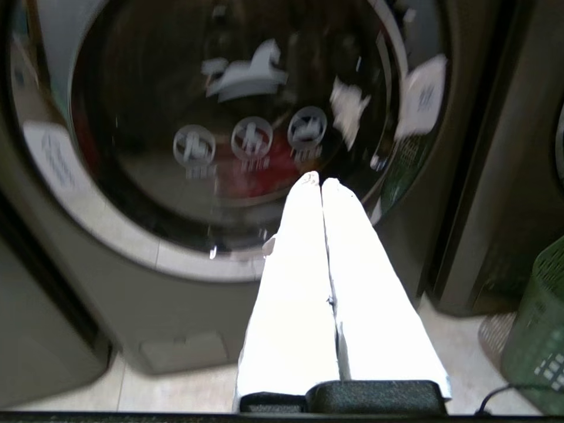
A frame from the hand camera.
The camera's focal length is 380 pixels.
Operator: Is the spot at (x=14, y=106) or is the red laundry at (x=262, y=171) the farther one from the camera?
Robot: the red laundry at (x=262, y=171)
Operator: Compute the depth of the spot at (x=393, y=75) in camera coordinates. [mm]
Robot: 493 mm
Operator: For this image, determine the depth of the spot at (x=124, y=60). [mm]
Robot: 439 mm
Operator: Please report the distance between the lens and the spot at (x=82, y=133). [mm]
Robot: 478 mm
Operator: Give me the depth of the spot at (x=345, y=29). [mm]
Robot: 449 mm
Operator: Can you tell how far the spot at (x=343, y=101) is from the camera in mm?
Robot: 509 mm
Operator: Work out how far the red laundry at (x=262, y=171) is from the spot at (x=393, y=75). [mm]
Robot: 220 mm
